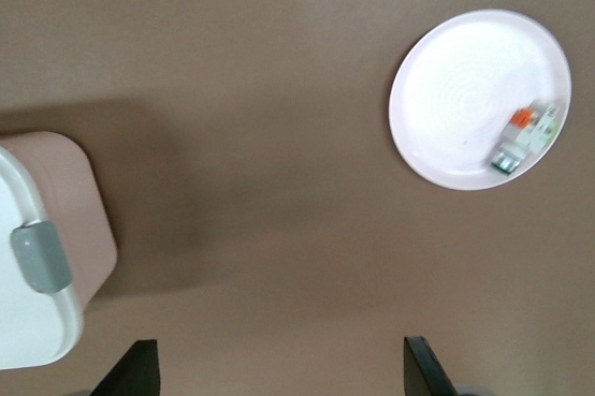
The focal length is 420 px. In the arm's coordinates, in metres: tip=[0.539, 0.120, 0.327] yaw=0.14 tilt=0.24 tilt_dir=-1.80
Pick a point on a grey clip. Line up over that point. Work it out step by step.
Grey clip: pixel (40, 258)
Going straight down, the gripper lands at: (321, 150)
Error right in the image ~ -0.236 m
Error up in the image ~ -0.059 m
Image right, in the arm's axes = (cos(yaw), sin(yaw)) = (cos(0.14), sin(0.14)) = (0.990, 0.140)
Image up, in the arm's axes = (-sin(yaw), cos(yaw)) = (-0.140, 0.990)
Move = error right * image right + error up * image up = -0.236 * (0.990, 0.140) + (-0.059) * (-0.140, 0.990) = (-0.225, -0.091) m
Target = tip + move = (0.539, 0.120) + (-0.225, -0.091) = (0.314, 0.029) m
Length of the move = sqrt((-0.225)**2 + (-0.091)**2) = 0.243 m
Lined up before the move (within 0.02 m)? 0.243 >= 0.02, so no
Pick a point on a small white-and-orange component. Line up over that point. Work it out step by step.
Small white-and-orange component: pixel (523, 135)
Going straight down, the gripper lands at: (321, 150)
Error right in the image ~ 0.208 m
Error up in the image ~ 0.026 m
Image right, in the arm's axes = (cos(yaw), sin(yaw)) = (cos(0.14), sin(0.14)) = (0.990, 0.140)
Image up, in the arm's axes = (-sin(yaw), cos(yaw)) = (-0.140, 0.990)
Move = error right * image right + error up * image up = 0.208 * (0.990, 0.140) + 0.026 * (-0.140, 0.990) = (0.202, 0.055) m
Target = tip + move = (0.539, 0.120) + (0.202, 0.055) = (0.741, 0.175) m
Length of the move = sqrt(0.202**2 + 0.055**2) = 0.209 m
Lined up before the move (within 0.02 m)? 0.209 >= 0.02, so no
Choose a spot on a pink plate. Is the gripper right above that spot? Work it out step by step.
Pink plate: pixel (466, 76)
Going straight down, the gripper lands at: (321, 150)
Error right in the image ~ 0.153 m
Error up in the image ~ 0.082 m
Image right, in the arm's axes = (cos(yaw), sin(yaw)) = (cos(0.14), sin(0.14)) = (0.990, 0.140)
Image up, in the arm's axes = (-sin(yaw), cos(yaw)) = (-0.140, 0.990)
Move = error right * image right + error up * image up = 0.153 * (0.990, 0.140) + 0.082 * (-0.140, 0.990) = (0.140, 0.103) m
Target = tip + move = (0.539, 0.120) + (0.140, 0.103) = (0.679, 0.223) m
Length of the move = sqrt(0.140**2 + 0.103**2) = 0.174 m
Lined up (within 0.02 m)? 0.174 >= 0.02, so no
